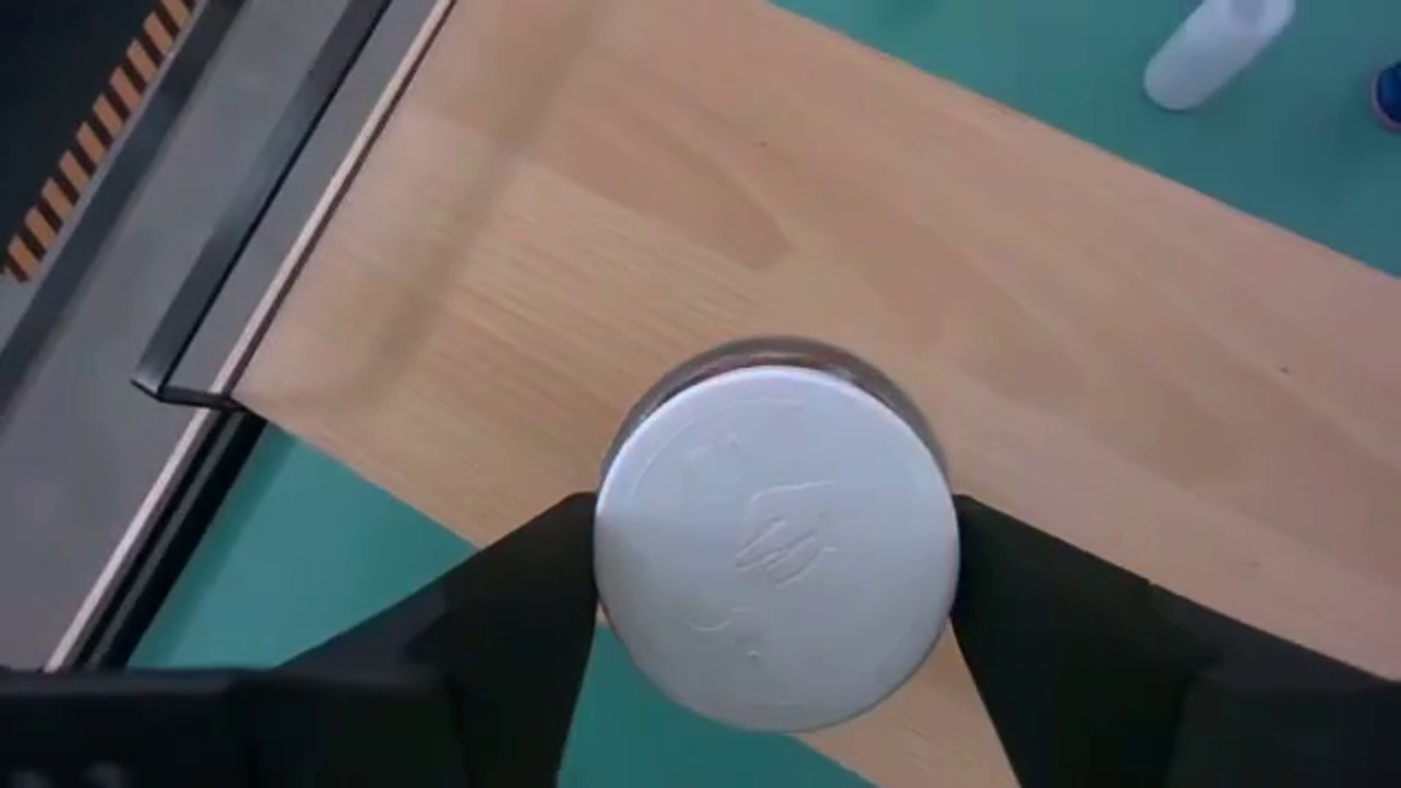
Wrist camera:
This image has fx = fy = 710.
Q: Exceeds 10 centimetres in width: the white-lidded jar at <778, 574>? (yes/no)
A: No
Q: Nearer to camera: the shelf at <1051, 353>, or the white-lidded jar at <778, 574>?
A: The white-lidded jar
